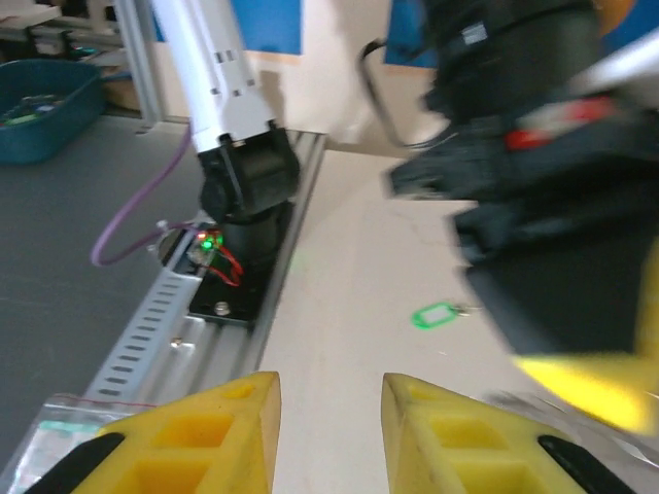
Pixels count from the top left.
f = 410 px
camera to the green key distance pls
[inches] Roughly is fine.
16 in.
